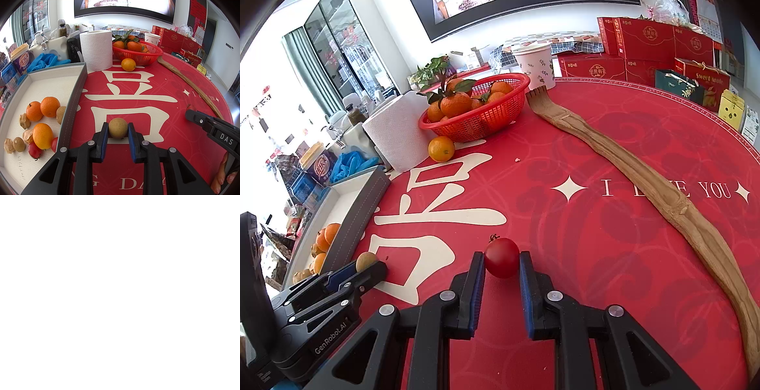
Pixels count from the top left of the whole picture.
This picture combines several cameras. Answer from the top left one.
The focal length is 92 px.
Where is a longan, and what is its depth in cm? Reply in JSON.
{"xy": [118, 128], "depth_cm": 10.3}
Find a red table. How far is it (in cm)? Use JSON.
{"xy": [150, 84], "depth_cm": 19.6}
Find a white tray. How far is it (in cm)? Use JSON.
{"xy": [49, 84], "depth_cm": 18.5}
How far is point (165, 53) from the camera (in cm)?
36.6
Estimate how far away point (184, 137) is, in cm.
11.6
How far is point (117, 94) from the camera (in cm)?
17.0
